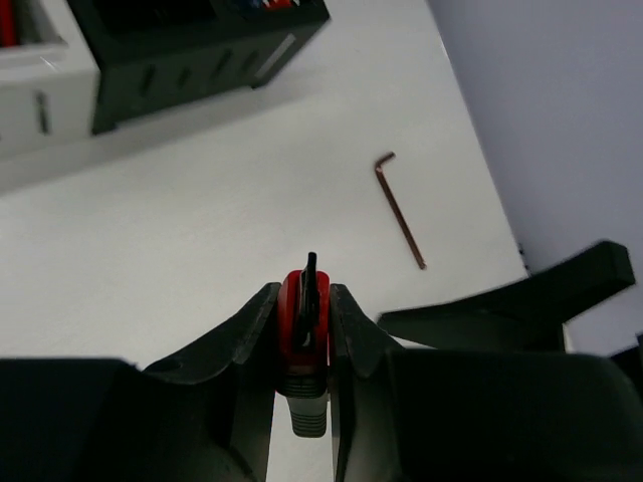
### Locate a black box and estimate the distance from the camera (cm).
<192, 55>, 26.9 centimeters

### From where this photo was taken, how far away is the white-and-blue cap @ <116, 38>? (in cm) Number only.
not in view

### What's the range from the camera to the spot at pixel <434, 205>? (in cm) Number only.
56.0

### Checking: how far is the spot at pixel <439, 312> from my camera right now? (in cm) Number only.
21.0

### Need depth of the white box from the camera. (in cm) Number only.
23.5

